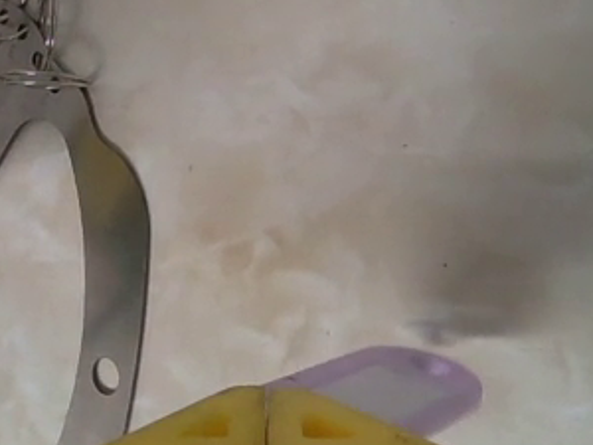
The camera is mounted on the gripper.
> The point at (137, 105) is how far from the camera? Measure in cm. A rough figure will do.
about 19 centimeters
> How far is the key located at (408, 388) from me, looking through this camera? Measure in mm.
about 154 millimeters
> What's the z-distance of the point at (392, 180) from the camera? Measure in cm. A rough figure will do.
about 15 centimeters
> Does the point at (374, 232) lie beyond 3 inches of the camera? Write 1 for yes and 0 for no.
1
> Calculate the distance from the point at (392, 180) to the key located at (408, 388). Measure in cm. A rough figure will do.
about 4 centimeters
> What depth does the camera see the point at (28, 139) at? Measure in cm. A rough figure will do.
about 21 centimeters
